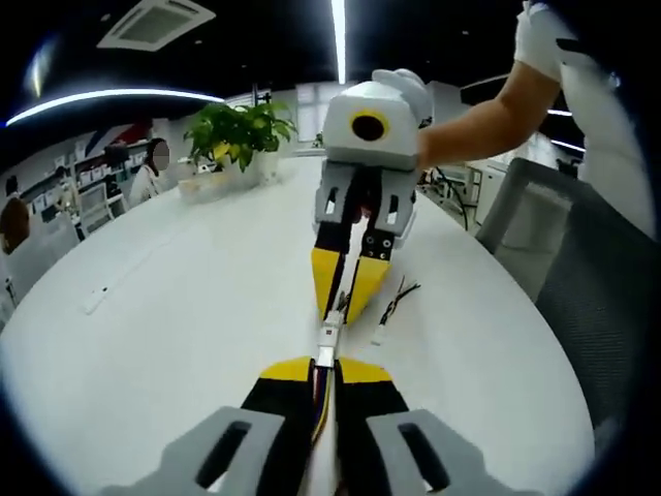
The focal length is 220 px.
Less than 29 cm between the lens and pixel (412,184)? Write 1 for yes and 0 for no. 1
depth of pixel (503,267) approx. 23.8 cm
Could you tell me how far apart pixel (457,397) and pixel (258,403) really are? approx. 13.0 cm
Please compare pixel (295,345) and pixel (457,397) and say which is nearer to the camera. pixel (457,397)
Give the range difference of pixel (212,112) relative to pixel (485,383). approx. 39.2 cm
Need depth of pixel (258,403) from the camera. approx. 5.9 cm
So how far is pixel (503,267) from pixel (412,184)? approx. 21.0 cm
